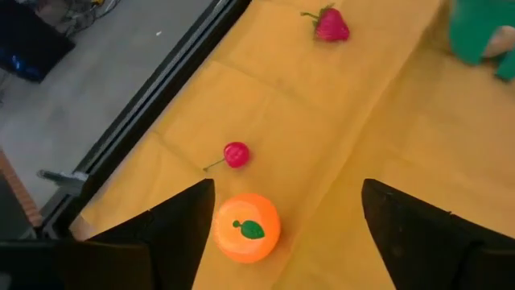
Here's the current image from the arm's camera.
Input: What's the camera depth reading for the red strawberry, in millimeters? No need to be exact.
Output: About 272 mm.
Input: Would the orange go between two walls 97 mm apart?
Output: Yes.
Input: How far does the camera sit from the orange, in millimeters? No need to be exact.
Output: About 191 mm.
